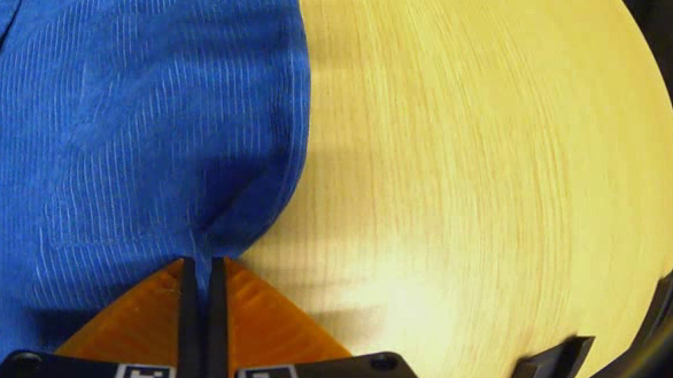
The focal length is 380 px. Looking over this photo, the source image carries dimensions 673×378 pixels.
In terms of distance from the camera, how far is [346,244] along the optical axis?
0.15m

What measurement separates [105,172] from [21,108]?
0.07 meters

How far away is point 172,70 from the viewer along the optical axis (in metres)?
0.14

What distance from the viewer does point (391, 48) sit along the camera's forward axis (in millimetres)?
179

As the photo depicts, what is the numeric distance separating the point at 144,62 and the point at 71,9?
0.07 metres

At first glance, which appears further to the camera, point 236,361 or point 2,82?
point 2,82

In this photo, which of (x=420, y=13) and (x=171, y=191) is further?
(x=420, y=13)

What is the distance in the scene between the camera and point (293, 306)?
0.12 metres

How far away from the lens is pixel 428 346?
5.89 inches

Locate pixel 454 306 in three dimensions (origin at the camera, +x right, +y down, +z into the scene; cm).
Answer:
(5.9, 6.1, 15.6)

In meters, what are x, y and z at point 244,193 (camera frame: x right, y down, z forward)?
(-0.035, 0.002, 0.138)

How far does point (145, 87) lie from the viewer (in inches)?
5.28

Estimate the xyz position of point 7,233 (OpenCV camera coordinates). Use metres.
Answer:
(-0.133, 0.030, 0.108)

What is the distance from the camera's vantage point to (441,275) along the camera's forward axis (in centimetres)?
15.7

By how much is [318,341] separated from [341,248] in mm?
56

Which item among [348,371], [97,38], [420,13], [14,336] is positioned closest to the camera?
[348,371]

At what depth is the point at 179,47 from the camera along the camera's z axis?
0.459 ft

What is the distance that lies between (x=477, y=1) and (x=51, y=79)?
0.26m

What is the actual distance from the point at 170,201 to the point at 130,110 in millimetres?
48

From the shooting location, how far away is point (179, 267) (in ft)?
0.40

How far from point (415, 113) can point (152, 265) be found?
0.14 meters

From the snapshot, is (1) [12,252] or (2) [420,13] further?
(2) [420,13]

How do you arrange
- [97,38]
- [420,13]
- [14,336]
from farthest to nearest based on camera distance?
1. [420,13]
2. [97,38]
3. [14,336]
